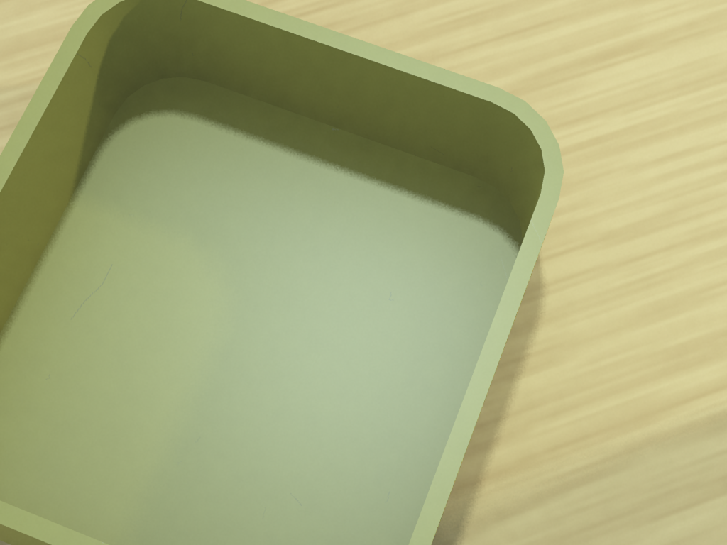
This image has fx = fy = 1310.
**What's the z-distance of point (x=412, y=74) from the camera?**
38.6 cm

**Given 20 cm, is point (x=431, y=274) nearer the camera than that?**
No

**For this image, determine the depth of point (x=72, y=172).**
41.7 cm

